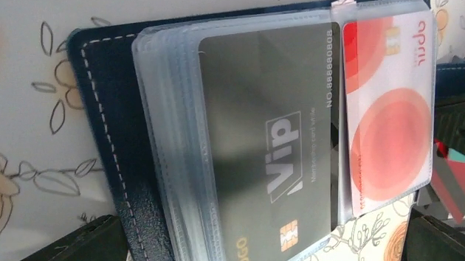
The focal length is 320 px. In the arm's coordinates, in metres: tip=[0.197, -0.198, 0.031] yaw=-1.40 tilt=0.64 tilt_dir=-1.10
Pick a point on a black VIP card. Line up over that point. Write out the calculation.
Black VIP card: pixel (269, 68)
Spot straight below the gripper: (248, 217)
Offset right in the image: about 0.008 m
Offset up in the image: about 0.047 m
Image right, in the arm's axes = (cos(yaw), sin(yaw)) = (cos(-1.40), sin(-1.40)) = (0.170, -0.985)
Image up, in the arm's axes = (-sin(yaw), cos(yaw)) = (0.985, 0.170)
Move = offset right * image right + offset up * image up = 0.008 * (0.170, -0.985) + 0.047 * (0.985, 0.170) = (0.048, 0.000) m
New position = tip + move = (0.197, -0.198) + (0.048, 0.000) = (0.245, -0.198) m
Length of the move = sqrt(0.048^2 + 0.000^2) = 0.048 m
Already lined up (within 0.02 m)? 0.048 >= 0.02, so no
